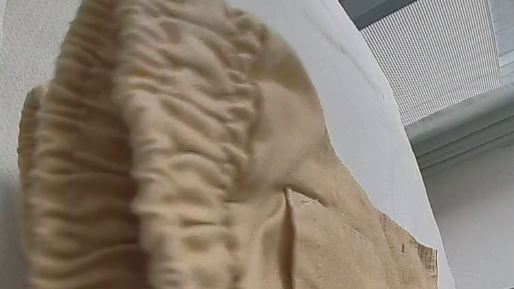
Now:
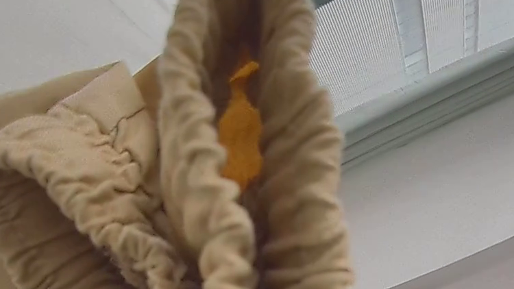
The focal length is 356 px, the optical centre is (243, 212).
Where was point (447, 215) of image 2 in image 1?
out of view
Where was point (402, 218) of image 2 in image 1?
[495, 227]
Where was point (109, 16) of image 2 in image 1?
out of view
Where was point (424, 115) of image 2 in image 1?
out of view
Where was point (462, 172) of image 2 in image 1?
out of view
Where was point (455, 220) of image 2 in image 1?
out of view
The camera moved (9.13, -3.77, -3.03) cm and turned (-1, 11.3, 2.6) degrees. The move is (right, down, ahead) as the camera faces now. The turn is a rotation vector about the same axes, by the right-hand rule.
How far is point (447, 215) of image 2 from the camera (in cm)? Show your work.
Match in image 1: out of view, so can't triangulate
Estimated depth ≈ 182.0 cm
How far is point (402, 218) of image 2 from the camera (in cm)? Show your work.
Match in image 1: (495, 227)
Lens distortion: too large to triangulate
Estimated depth ≈ 193.0 cm
